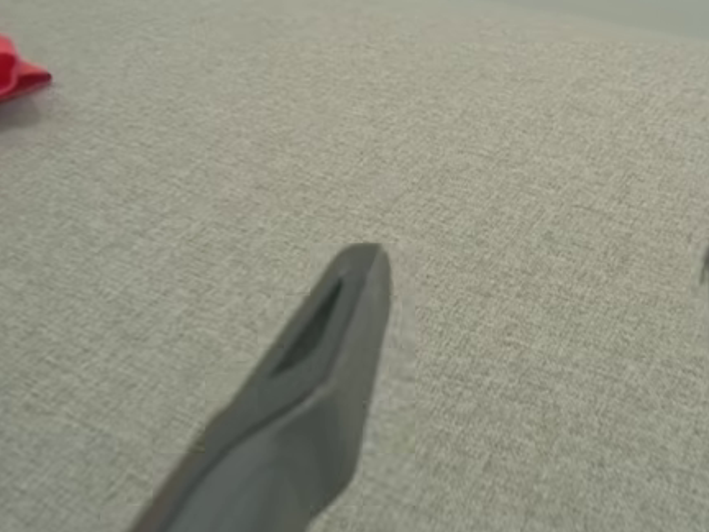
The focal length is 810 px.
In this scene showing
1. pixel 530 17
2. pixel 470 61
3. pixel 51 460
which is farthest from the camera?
pixel 530 17

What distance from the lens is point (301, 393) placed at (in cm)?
8.6

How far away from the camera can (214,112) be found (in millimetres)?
289

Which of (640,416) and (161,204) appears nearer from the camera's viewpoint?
(640,416)

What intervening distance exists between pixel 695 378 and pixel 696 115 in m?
0.13

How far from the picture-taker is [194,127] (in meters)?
0.28

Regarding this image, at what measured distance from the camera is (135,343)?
0.667 feet

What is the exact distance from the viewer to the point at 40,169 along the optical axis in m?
0.27

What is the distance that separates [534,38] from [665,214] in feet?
0.50

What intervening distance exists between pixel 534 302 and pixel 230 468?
12.5cm

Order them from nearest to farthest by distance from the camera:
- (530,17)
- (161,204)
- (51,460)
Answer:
(51,460) → (161,204) → (530,17)

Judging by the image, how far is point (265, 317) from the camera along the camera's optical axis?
203 mm

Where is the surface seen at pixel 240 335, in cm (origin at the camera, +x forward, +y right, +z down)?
(20.0, -2.5, 1.6)

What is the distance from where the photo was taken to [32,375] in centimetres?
20.2

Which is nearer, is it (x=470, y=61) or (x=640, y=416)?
(x=640, y=416)

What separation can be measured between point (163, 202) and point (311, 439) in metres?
0.17

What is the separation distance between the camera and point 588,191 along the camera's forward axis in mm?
227

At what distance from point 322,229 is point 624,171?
0.09 metres

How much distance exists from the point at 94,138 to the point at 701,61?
230 mm

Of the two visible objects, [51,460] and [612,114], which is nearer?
[51,460]

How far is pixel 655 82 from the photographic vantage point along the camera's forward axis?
0.952 feet

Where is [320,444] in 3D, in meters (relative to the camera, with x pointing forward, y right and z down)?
(0.086, -0.003, 0.018)

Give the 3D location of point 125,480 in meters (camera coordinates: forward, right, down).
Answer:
(0.176, -0.044, 0.042)
